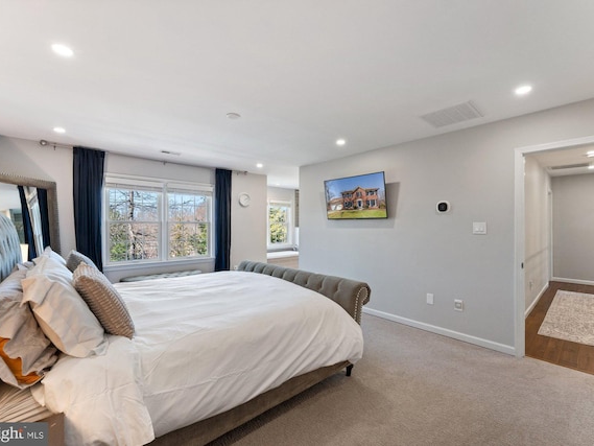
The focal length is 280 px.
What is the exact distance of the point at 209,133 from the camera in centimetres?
337

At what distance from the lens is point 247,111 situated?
272 centimetres

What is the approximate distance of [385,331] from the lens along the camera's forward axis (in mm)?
3455

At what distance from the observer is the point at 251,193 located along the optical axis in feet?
19.2

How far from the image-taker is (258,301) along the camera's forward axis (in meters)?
2.26

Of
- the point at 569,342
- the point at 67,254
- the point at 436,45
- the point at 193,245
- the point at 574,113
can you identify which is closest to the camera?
the point at 436,45

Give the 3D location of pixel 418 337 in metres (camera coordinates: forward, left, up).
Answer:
(3.25, -1.44, -1.36)

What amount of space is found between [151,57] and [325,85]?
1.22 m

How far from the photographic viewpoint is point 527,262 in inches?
153

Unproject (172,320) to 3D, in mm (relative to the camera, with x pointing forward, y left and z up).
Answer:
(1871, 807, -635)

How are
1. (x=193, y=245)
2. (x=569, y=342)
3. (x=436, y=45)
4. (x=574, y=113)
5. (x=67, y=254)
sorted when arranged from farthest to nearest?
(x=193, y=245) → (x=67, y=254) → (x=569, y=342) → (x=574, y=113) → (x=436, y=45)

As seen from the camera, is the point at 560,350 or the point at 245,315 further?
the point at 560,350

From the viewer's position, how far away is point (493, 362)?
8.58ft

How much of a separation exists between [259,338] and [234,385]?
287 millimetres

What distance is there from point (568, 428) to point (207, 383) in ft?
7.64

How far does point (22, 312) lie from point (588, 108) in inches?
164

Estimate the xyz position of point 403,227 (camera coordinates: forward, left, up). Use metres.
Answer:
(3.72, -1.45, -0.06)

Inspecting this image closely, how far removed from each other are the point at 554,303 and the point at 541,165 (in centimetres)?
229

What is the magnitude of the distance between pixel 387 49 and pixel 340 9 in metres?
0.46

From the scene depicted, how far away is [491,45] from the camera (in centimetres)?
166

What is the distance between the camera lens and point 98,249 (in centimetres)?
414

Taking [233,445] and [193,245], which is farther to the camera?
[193,245]

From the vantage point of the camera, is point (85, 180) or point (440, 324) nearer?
point (440, 324)
